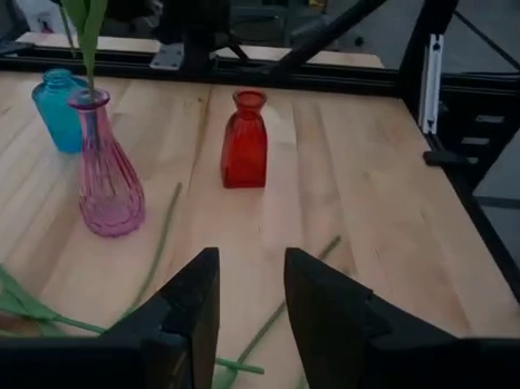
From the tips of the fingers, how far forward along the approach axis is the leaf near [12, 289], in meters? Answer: 0.182
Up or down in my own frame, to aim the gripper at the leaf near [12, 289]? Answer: down
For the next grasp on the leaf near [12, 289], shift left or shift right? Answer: left
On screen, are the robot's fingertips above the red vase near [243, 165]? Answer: no
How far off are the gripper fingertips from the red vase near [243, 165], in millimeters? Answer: 322
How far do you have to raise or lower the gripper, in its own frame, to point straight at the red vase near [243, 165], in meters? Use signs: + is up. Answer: -0.047
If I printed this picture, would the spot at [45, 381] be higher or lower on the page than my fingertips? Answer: lower
